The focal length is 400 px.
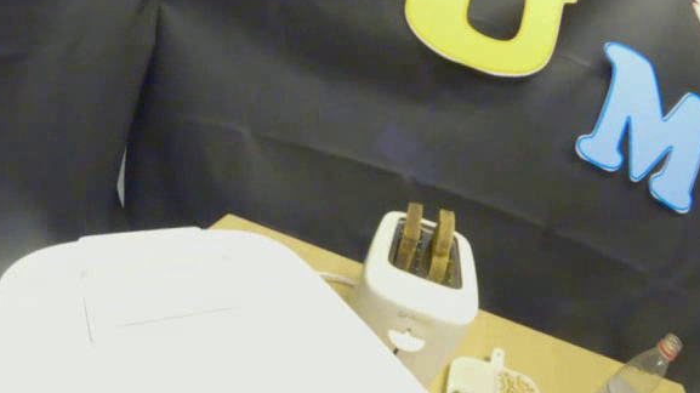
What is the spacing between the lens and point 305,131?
792 mm

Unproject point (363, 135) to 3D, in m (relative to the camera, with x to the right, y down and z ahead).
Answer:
(0.030, -0.142, 0.780)

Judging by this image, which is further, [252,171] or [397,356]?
[252,171]

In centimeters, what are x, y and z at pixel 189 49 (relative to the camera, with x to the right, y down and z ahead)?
(-32.6, -38.3, 74.4)

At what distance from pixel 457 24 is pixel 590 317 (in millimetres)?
817

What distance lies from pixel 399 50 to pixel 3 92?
0.758 metres

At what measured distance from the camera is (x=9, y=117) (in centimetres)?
50.7

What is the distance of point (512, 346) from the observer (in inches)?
24.34

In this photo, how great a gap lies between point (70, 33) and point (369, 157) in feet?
2.234

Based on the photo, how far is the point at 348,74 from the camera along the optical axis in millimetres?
740

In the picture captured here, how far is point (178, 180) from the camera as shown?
0.867m

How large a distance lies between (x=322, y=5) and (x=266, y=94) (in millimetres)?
246

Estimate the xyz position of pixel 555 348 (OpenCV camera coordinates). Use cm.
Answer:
(43.2, 31.4, 64.4)

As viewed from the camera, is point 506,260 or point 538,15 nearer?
point 538,15

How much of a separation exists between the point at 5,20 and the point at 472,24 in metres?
0.871

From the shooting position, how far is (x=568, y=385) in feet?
1.758

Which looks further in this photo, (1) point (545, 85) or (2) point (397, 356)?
(1) point (545, 85)

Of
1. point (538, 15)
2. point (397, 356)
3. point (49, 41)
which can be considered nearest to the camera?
point (397, 356)

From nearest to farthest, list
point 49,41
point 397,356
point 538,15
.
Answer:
point 397,356
point 49,41
point 538,15

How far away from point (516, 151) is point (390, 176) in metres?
0.274

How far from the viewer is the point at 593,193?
28.15 inches

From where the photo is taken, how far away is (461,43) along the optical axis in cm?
69.1

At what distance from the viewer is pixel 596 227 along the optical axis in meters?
0.738
